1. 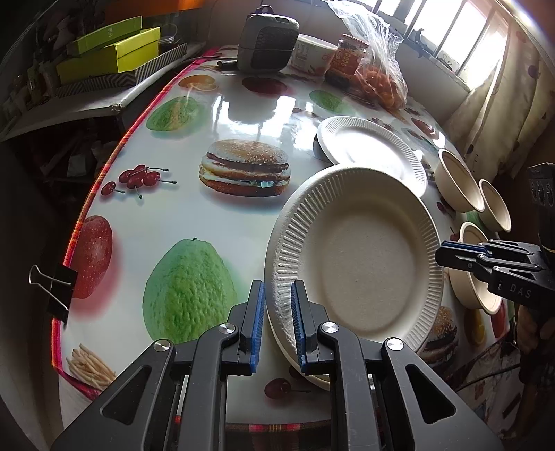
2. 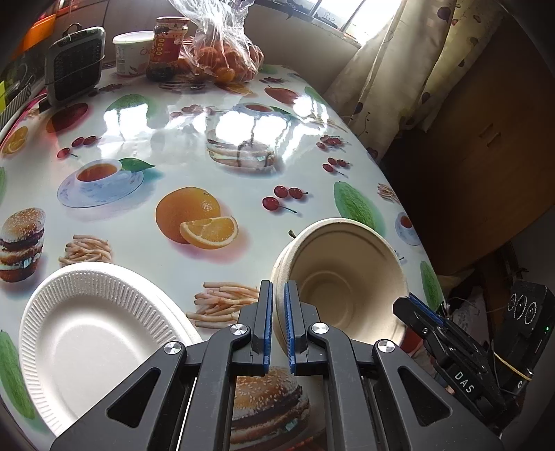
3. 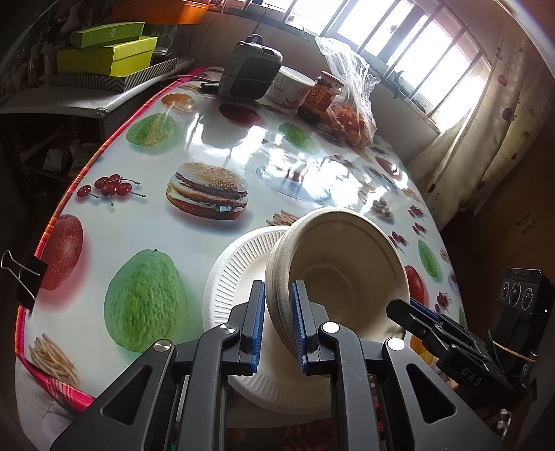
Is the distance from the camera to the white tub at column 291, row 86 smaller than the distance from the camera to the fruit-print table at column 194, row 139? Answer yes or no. No
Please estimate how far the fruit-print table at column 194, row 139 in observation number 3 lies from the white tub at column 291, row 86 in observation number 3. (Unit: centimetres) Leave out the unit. 31.0
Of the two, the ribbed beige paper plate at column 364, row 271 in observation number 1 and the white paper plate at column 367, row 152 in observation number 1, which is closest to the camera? ribbed beige paper plate
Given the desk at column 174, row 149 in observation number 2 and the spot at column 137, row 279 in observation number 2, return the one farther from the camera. desk at column 174, row 149 in observation number 2
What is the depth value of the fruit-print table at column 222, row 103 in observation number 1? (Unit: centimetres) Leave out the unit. 26.2
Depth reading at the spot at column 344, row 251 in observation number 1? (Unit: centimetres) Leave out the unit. 15.7
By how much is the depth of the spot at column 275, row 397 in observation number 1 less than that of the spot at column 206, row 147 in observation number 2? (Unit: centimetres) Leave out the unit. 12.0
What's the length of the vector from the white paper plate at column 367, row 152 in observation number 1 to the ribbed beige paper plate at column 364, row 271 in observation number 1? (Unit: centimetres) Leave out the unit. 19.2
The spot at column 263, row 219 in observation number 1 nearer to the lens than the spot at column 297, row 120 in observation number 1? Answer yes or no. Yes
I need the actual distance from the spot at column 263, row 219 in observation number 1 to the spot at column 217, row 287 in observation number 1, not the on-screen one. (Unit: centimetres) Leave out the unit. 7.2
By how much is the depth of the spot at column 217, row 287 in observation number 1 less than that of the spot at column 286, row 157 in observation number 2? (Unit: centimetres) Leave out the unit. 13.9
